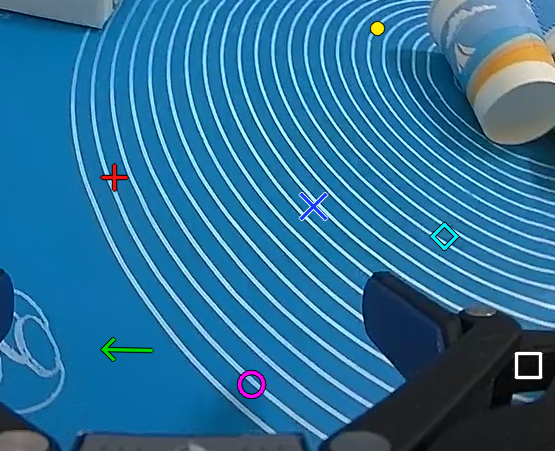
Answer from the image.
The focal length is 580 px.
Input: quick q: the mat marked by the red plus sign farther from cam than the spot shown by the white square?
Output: Yes.
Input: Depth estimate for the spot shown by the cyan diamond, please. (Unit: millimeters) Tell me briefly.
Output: Its depth is about 252mm.
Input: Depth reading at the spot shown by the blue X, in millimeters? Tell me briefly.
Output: About 249mm.
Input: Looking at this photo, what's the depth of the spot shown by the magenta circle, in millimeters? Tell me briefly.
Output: 191mm, roughly.
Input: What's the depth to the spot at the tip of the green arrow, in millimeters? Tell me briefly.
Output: Somewhere near 188mm.
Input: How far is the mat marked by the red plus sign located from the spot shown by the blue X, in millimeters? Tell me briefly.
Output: They're about 86mm apart.
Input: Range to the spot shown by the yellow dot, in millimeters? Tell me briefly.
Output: Its depth is about 361mm.
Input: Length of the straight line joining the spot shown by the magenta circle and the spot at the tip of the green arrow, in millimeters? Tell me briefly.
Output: Straight line: 51mm.
